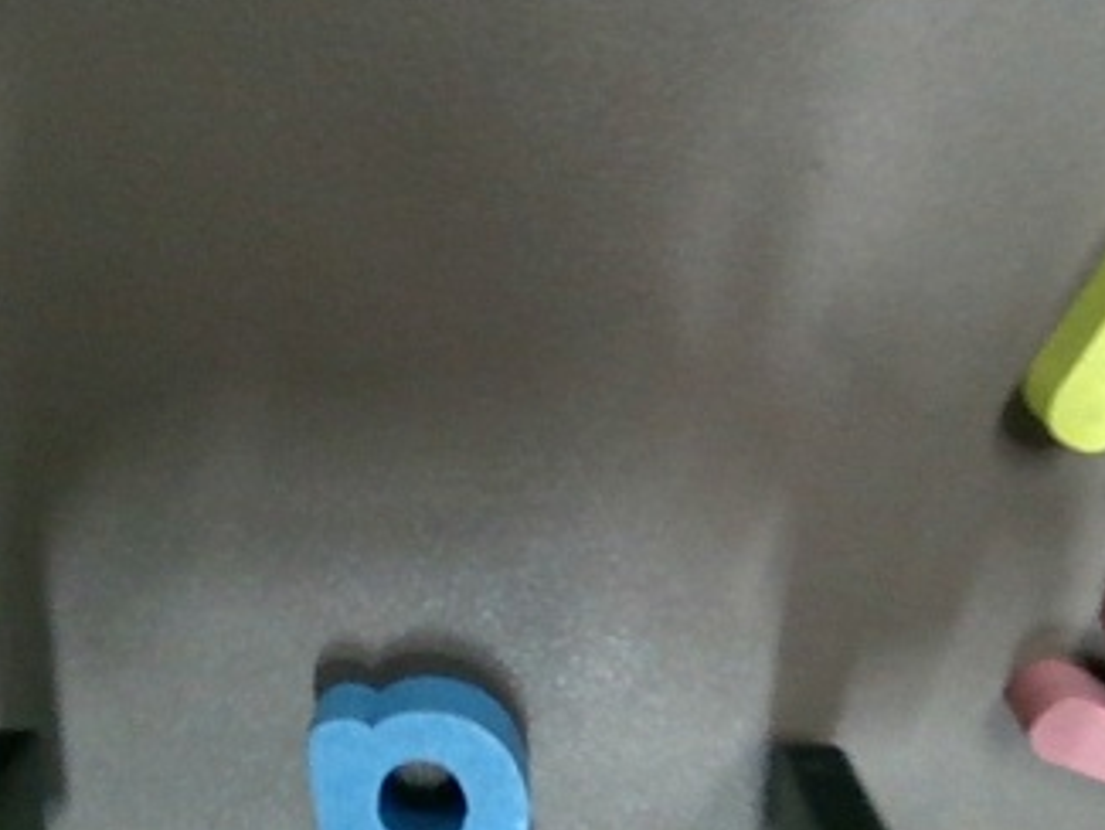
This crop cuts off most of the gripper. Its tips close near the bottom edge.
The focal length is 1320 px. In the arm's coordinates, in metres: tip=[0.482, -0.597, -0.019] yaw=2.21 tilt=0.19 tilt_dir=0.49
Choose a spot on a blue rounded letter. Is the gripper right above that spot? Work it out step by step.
Blue rounded letter: at (419, 818)
Spot straight below the gripper: (414, 815)
Error right in the image ≈ 0.002 m
Error up in the image ≈ 0.011 m
Image right, in the arm's axes = (cos(yaw), sin(yaw)) = (cos(2.21), sin(2.21)) = (-0.597, 0.803)
Image up, in the arm's axes = (-sin(yaw), cos(yaw)) = (-0.803, -0.597)
Move = error right × image right + error up × image up = 0.002 × (-0.597, 0.803) + 0.011 × (-0.803, -0.597) = (-0.010, -0.005) m
Goal = tip + move = (0.482, -0.597) + (-0.010, -0.005) = (0.472, -0.602) m
Length of the move = √((-0.010)² + (-0.005)²) = 0.011 m
Lined up (within 0.02 m)? 0.011 < 0.02, so yes
